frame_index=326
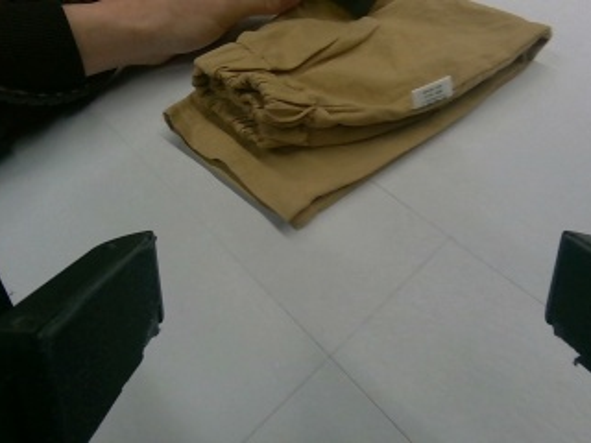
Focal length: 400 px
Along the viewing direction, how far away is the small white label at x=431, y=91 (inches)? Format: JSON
{"answer_in": 9.1}
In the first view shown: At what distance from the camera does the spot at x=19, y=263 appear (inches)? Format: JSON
{"answer_in": 9.8}
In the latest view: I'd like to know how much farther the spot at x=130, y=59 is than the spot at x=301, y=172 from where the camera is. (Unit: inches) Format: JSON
{"answer_in": 2.2}
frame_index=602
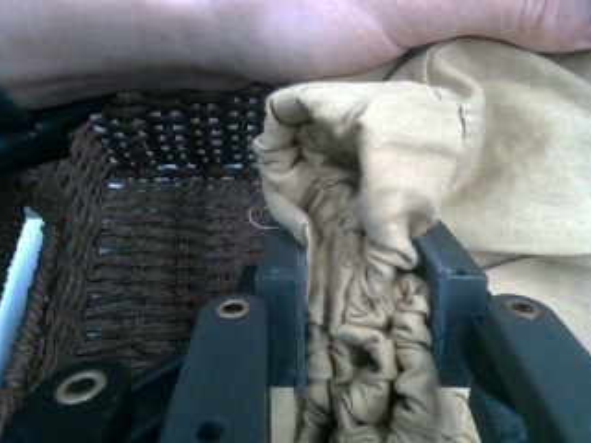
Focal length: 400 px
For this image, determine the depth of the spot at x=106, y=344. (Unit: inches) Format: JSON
{"answer_in": 9.5}
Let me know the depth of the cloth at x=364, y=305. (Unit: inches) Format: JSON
{"answer_in": 3.3}
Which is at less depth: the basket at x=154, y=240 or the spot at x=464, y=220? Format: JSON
{"answer": "spot at x=464, y=220"}
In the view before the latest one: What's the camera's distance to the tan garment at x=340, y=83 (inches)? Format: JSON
{"answer_in": 10.4}
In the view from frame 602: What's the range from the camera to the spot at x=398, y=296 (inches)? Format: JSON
{"answer_in": 3.3}
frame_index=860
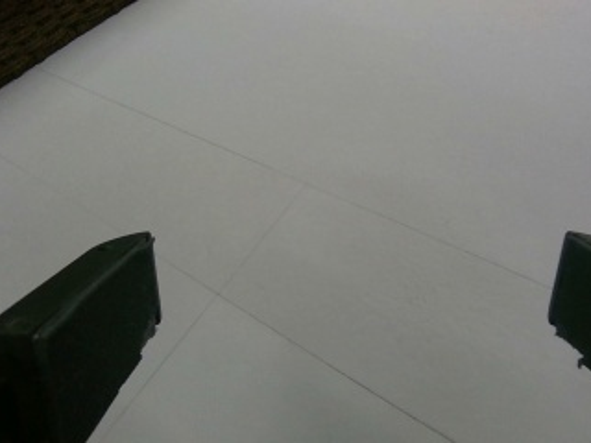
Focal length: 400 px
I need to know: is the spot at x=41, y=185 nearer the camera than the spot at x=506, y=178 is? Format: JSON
{"answer": false}
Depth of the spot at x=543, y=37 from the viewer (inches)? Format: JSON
{"answer_in": 12.6}
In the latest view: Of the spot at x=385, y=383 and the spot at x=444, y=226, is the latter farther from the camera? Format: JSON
{"answer": true}
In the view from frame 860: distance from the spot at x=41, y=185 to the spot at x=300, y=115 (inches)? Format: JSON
{"answer_in": 8.0}
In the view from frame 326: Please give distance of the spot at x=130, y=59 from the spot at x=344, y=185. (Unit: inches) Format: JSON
{"answer_in": 7.6}
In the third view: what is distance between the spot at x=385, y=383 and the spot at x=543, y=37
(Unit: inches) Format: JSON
{"answer_in": 12.2}
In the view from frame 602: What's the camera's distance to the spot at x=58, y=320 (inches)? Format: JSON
{"answer_in": 8.2}
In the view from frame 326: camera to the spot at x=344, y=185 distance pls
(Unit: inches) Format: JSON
{"answer_in": 9.2}
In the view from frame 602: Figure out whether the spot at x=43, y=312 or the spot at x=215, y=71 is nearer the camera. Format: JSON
{"answer": "spot at x=215, y=71"}
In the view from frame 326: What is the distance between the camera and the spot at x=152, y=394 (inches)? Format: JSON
{"answer_in": 7.7}
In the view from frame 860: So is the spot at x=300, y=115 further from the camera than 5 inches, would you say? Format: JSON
{"answer": true}
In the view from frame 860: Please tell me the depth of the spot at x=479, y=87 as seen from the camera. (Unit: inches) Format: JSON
{"answer_in": 11.7}
